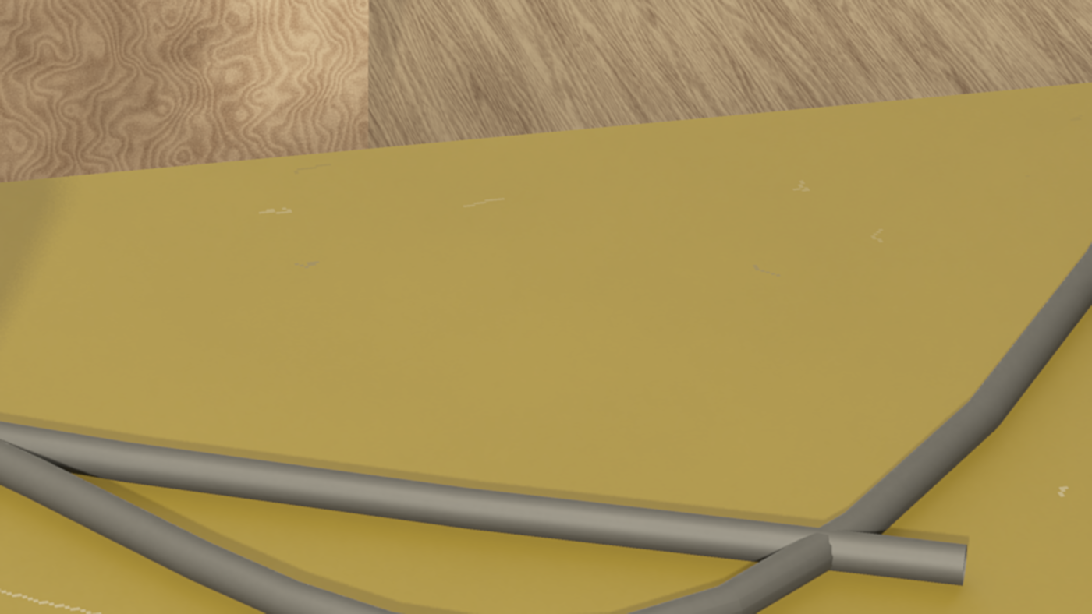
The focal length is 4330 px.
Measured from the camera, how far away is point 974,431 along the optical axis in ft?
2.267

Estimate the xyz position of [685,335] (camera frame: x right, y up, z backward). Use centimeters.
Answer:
(2.3, -0.5, -72.8)

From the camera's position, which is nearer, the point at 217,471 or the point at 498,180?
the point at 217,471

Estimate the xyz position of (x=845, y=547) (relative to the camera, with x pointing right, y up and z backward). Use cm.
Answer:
(4.6, -3.7, -65.7)

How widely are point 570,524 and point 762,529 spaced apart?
3.0cm

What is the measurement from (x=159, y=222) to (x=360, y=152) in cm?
4.6

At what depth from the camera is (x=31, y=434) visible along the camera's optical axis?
0.681 metres

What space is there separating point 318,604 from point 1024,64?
2403mm

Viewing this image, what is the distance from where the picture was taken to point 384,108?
291.8 centimetres

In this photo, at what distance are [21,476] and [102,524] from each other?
0.73 inches

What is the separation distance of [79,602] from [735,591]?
0.323ft

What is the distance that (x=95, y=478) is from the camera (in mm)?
681

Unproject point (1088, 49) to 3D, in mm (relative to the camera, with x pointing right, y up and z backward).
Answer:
(380, 181, -3029)

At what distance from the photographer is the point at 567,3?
308.0 centimetres

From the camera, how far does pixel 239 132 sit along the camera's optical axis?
2.698 m

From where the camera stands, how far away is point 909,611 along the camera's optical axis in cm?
65.2

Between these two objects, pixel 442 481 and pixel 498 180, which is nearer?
pixel 442 481

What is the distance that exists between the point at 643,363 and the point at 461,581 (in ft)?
0.250

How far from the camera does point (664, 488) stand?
68.2cm

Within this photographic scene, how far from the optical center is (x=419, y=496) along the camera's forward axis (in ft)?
2.191
